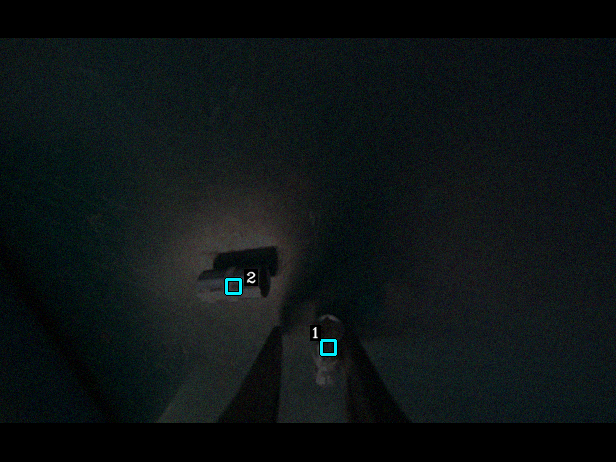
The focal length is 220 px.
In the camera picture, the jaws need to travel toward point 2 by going up.
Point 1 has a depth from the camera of 84 mm.
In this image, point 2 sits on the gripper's left.
